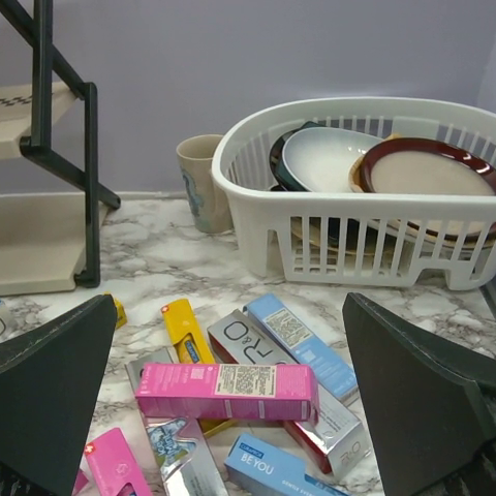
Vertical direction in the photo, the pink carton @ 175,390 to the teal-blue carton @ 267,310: up.
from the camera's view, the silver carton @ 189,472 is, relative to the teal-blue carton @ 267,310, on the left.
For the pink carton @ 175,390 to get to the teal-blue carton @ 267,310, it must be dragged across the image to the right.
